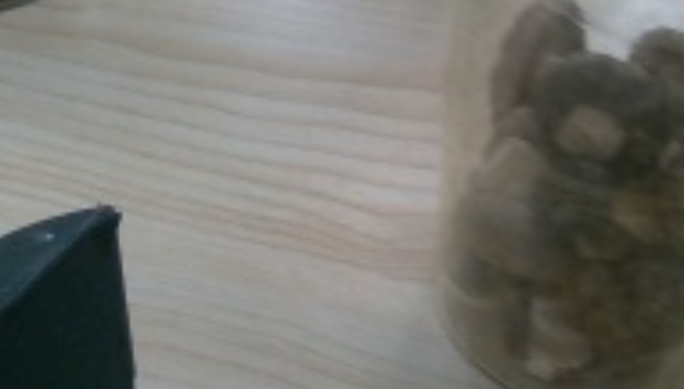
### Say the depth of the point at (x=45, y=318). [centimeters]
around 7.5cm

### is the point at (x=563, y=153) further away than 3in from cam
yes

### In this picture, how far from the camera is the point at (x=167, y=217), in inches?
around 7.7in

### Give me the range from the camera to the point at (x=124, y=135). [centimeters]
around 21.9cm

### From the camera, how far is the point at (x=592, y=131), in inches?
around 4.3in

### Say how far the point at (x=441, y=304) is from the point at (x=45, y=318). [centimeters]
around 10.5cm

